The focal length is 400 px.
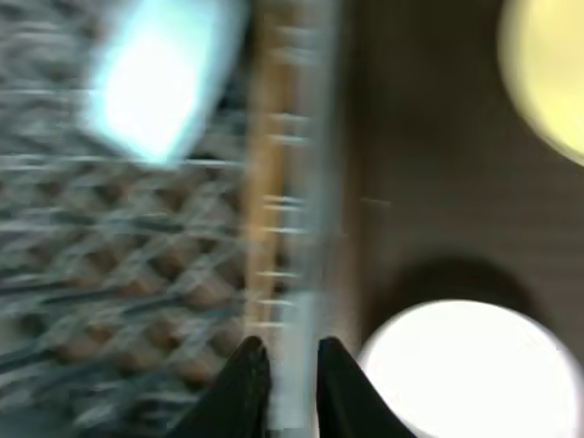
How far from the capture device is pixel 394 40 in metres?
0.30

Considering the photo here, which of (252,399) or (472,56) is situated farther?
(472,56)

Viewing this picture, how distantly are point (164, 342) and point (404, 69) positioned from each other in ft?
0.89

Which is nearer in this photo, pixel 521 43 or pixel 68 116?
pixel 521 43

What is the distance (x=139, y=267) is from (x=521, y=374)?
27.8cm

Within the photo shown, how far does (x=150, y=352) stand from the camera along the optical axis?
0.971ft

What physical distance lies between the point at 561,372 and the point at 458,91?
19.9 cm

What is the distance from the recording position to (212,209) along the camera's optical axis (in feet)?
0.98

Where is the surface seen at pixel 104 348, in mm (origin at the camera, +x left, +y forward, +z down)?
(146, 302, 100)

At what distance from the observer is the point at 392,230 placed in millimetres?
284

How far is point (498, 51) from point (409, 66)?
0.204ft

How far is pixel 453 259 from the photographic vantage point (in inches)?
10.83

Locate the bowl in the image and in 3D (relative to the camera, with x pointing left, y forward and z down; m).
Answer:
[472,371], at (-0.119, 0.261, 0.101)

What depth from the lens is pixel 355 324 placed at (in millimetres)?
281

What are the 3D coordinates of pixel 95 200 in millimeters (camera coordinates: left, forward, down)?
(161, 321, -15)

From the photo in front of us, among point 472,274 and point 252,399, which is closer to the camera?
point 252,399

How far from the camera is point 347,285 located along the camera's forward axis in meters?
0.28

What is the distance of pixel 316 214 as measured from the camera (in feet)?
0.96
